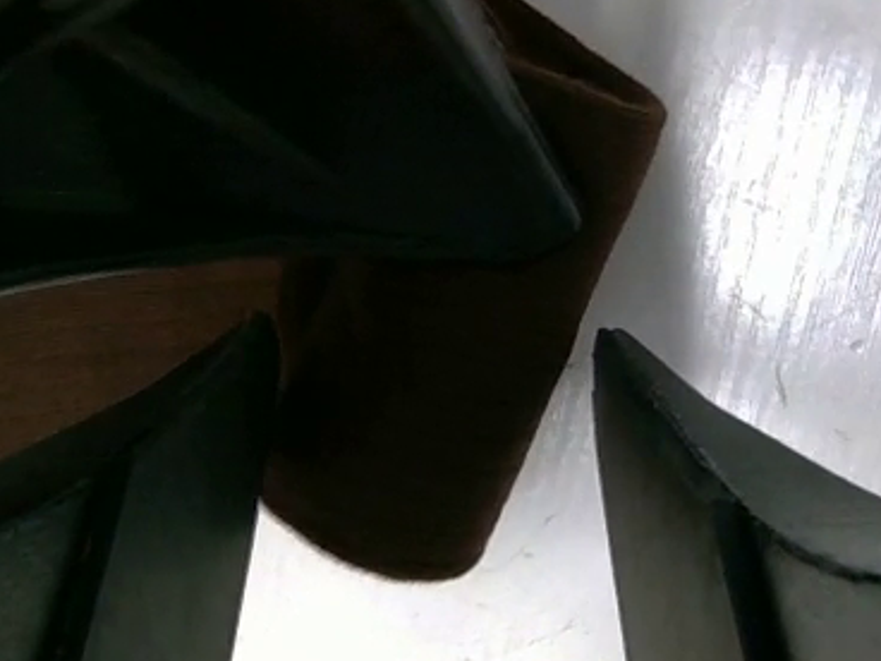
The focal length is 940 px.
**fingertips—the dark brown knitted sock seen at (422, 370) distance? Report lengths in cm. A rough figure will do.**
1 cm

